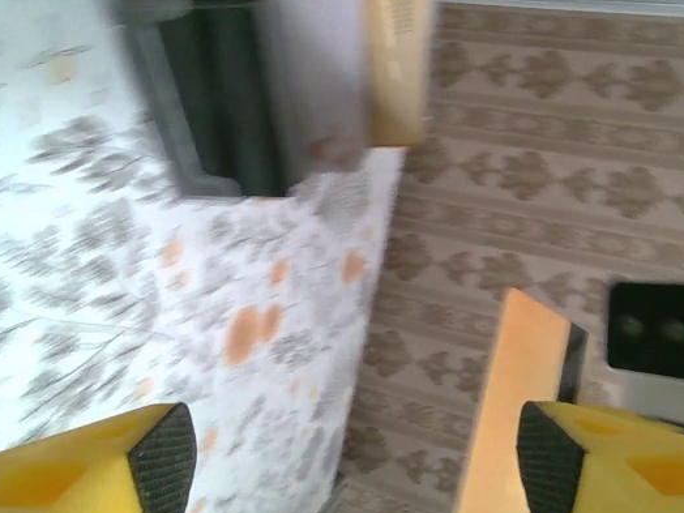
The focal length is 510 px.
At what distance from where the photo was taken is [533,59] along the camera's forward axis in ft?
2.25

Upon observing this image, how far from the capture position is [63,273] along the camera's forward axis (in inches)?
7.32

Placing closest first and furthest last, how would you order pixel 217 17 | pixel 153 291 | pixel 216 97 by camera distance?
pixel 217 17 < pixel 216 97 < pixel 153 291

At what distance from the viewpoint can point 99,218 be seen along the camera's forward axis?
0.647 feet

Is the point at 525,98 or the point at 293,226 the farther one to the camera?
the point at 525,98

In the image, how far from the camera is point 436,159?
0.72 m

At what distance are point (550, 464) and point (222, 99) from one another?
0.17 meters

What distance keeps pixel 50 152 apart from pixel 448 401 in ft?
2.06

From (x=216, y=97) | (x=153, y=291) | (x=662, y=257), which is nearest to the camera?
(x=216, y=97)

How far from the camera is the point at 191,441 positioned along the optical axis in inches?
3.73

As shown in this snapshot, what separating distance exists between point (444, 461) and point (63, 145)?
656mm

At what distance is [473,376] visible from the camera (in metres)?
0.69

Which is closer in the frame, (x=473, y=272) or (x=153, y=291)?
(x=153, y=291)

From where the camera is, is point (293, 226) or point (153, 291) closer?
point (153, 291)

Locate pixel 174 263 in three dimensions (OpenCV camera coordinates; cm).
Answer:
(-8.2, 0.3, 24.8)

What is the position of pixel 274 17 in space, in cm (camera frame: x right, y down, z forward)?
(-2.4, -8.5, 17.9)

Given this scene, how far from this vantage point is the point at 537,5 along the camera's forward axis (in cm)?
68.0

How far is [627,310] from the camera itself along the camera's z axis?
0.736ft

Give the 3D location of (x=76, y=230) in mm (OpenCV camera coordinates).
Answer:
(-98, -10, 187)

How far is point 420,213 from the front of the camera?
724 millimetres

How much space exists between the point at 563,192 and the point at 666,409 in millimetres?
504

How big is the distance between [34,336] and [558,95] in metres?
0.68

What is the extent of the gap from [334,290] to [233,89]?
330 millimetres
